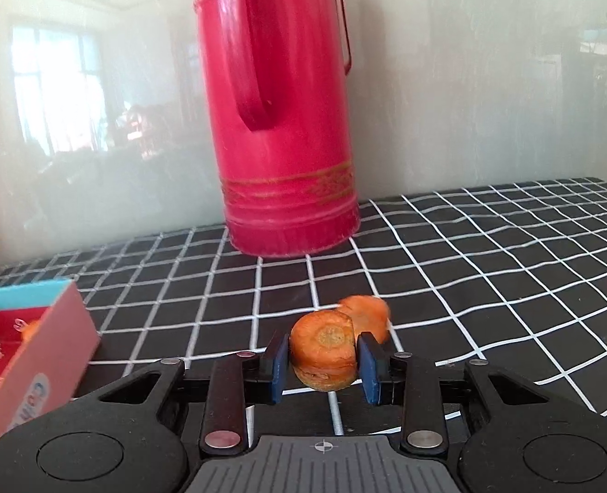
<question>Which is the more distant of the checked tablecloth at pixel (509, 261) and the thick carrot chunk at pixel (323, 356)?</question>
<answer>Comparing how far the checked tablecloth at pixel (509, 261) and the thick carrot chunk at pixel (323, 356) are from the camera, the farther is the checked tablecloth.</answer>
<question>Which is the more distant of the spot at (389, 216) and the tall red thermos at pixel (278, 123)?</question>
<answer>Comparing how far the spot at (389, 216) and the tall red thermos at pixel (278, 123) are from the camera, the farther is the spot at (389, 216).</answer>
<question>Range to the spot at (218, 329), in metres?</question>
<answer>The z-distance from the camera to the spot at (218, 329) is 0.239 metres.</answer>
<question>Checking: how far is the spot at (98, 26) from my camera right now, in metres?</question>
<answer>The estimated depth of the spot at (98, 26) from the camera is 0.337 metres.</answer>
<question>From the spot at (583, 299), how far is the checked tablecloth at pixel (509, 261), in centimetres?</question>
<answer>Measured in 3D, the distance from the spot at (583, 299) to the checked tablecloth at pixel (509, 261) is 7.9 centimetres.</answer>
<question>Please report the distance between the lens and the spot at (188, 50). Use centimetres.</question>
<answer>The spot at (188, 50) appears at a camera distance of 37.0 centimetres.</answer>
